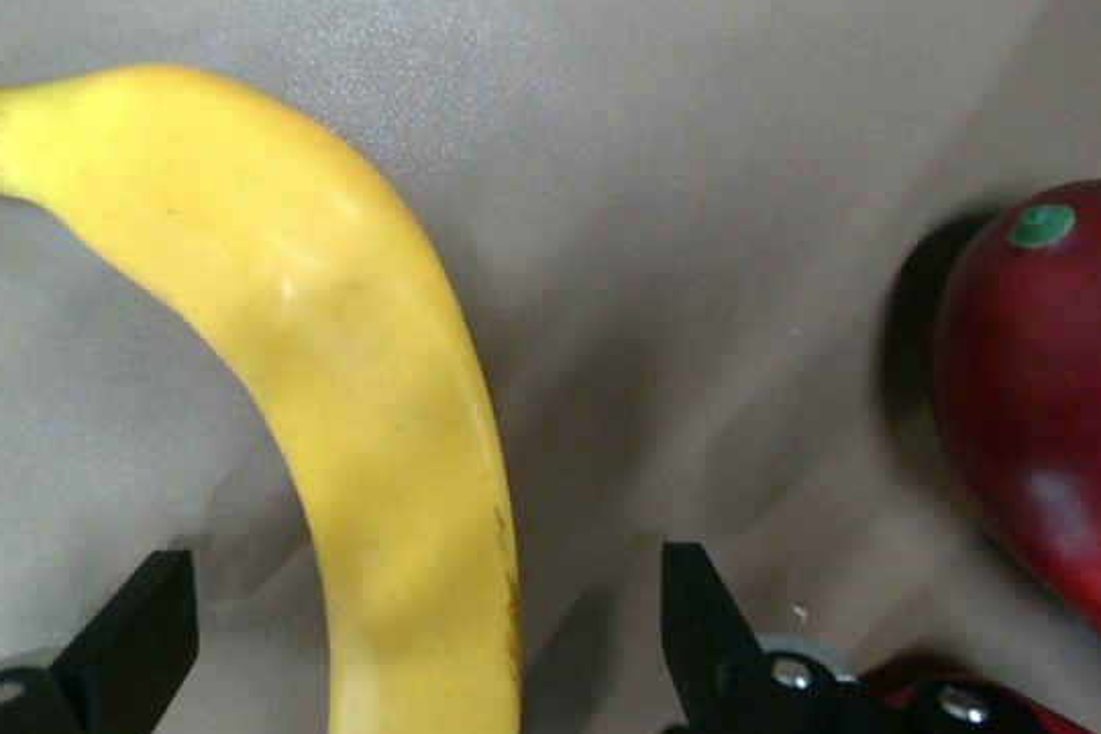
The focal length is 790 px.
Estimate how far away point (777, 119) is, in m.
0.151
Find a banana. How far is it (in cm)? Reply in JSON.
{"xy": [213, 190], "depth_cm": 11.6}
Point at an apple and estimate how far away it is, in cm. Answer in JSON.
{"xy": [1032, 323], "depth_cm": 12.1}
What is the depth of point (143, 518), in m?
0.146
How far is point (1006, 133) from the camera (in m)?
0.156
